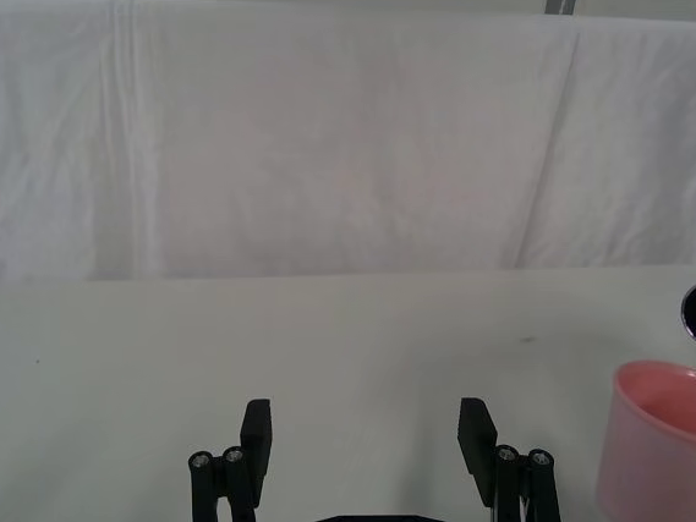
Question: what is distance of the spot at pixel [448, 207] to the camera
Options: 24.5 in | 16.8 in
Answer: 24.5 in

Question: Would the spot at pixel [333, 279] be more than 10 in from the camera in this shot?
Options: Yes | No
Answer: Yes

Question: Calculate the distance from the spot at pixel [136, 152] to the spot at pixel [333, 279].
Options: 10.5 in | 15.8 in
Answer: 10.5 in

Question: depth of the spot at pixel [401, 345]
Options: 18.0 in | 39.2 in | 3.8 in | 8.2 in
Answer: 18.0 in

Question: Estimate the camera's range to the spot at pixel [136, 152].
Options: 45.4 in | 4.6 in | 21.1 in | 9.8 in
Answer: 21.1 in

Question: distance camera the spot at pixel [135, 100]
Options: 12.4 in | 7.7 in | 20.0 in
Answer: 20.0 in

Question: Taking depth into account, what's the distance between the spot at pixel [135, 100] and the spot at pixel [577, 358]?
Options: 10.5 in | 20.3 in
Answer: 20.3 in

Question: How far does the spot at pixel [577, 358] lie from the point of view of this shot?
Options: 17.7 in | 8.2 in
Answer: 17.7 in

